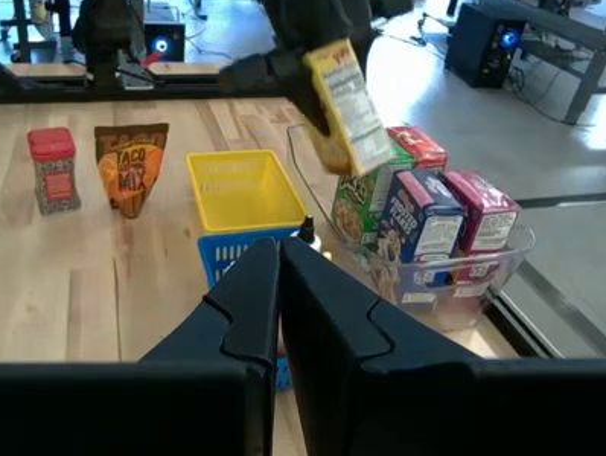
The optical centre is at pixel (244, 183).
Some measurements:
Along the camera axes (x right, y down, z forward), how far is the taco mix packet from the camera in each direction? Give signed values in centimeters.

(-12.1, -4.0, 54.6)

